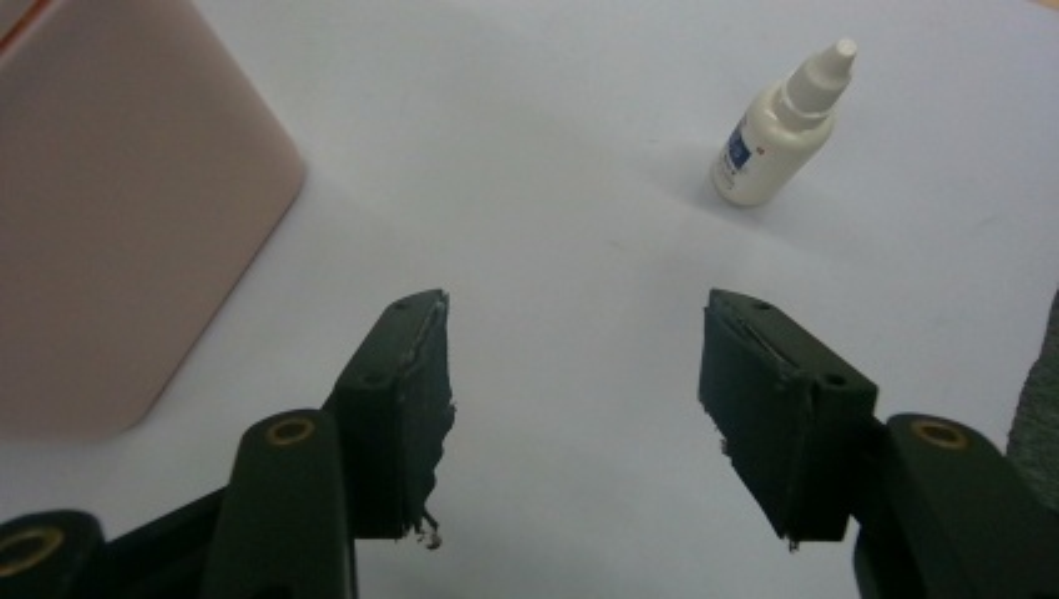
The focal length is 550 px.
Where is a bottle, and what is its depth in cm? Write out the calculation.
Position in the image: (780, 123)
Endpoints: (761, 92), (817, 149)
Apparent size = √((817 - 761)² + (149 - 92)²) = 80 px
Physical size ≈ 2.9 cm
Distance from the camera = focal length · physical size / apparent size = 550 · 2.9 / 80 = 19.9 cm
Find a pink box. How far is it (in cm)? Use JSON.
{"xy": [118, 213], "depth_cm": 16.4}
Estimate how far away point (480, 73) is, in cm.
26.4
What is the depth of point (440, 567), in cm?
20.7
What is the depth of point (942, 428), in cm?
6.7
